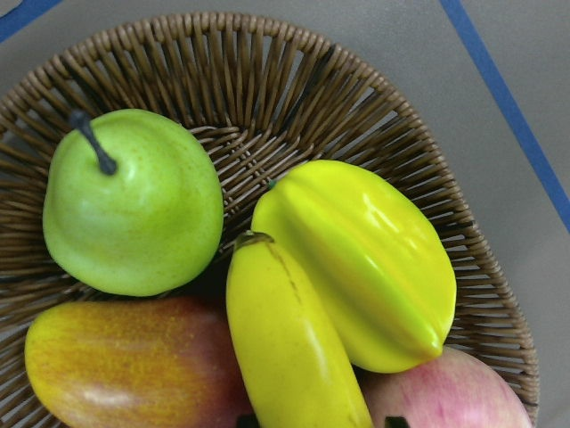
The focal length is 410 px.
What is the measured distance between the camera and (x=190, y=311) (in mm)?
171

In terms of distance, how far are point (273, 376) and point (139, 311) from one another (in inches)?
2.69

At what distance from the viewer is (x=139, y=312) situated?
0.170m

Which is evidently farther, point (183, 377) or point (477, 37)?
point (477, 37)

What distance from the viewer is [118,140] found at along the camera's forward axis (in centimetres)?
12.4

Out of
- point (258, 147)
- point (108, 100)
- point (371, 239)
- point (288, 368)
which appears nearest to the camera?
point (288, 368)

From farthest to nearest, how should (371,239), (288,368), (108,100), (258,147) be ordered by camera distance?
(258,147) > (108,100) > (371,239) > (288,368)

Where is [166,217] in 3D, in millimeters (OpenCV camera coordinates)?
(-39, 2, 137)

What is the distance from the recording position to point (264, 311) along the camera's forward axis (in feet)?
0.449

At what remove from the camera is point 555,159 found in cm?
24.4

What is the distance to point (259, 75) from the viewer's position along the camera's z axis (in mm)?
190

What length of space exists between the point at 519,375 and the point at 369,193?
135 millimetres

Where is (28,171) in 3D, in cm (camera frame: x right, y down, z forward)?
(-11.2, -1.8, 17.8)

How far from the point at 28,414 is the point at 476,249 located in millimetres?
219

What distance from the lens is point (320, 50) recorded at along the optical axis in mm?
176

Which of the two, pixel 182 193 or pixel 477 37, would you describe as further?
pixel 477 37

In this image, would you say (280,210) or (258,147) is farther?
(258,147)

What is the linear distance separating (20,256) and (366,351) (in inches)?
6.25

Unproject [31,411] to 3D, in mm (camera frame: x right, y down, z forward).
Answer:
(-114, 89, 184)

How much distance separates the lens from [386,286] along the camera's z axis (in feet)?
0.493

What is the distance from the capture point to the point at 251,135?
0.209m

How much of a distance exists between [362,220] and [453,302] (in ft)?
0.167

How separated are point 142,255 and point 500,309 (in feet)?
0.565
